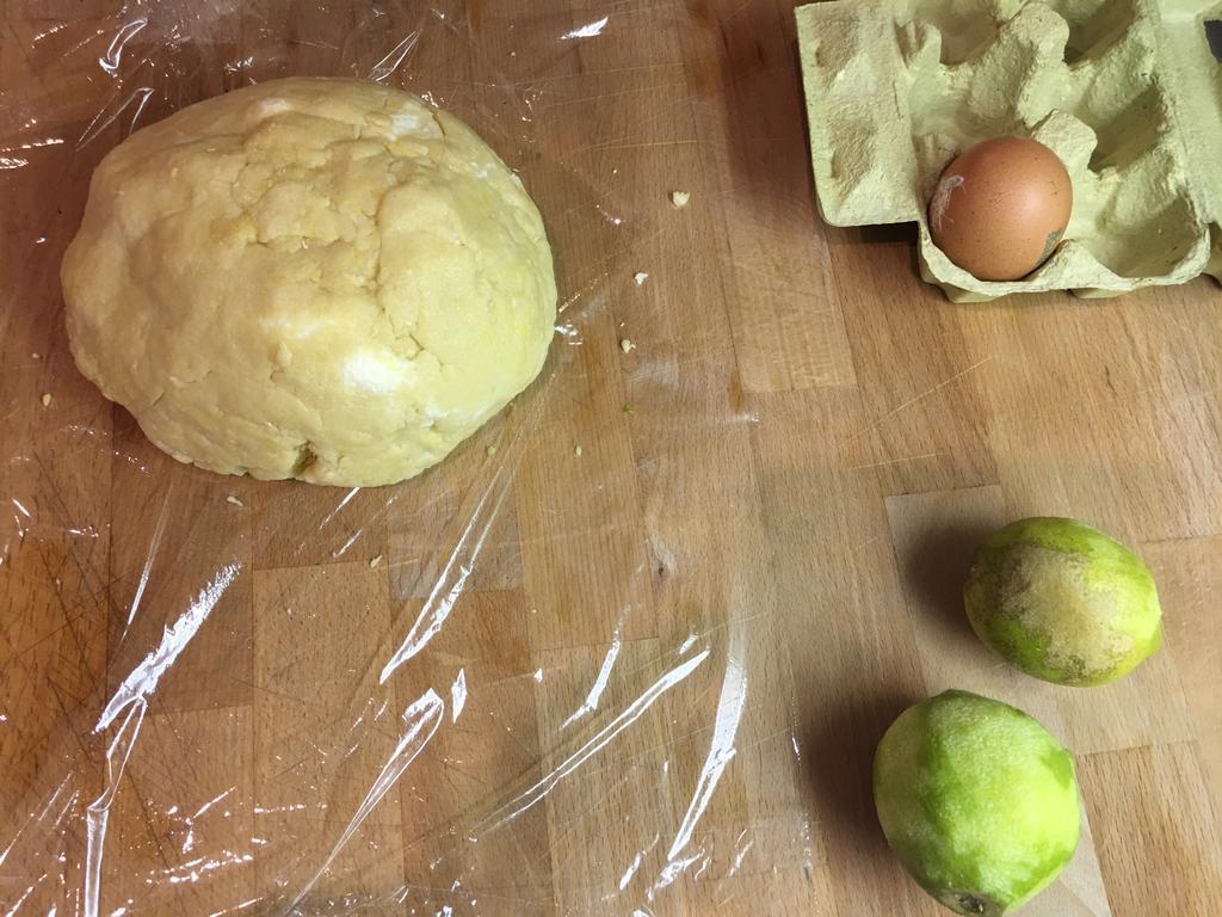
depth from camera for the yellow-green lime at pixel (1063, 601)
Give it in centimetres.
Maybe 33.8cm.
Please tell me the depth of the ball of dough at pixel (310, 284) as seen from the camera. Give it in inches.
12.9in.
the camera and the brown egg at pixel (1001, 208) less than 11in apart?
no
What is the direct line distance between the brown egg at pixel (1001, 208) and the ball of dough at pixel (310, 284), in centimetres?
roughly 21.0cm
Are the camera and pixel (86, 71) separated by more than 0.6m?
no
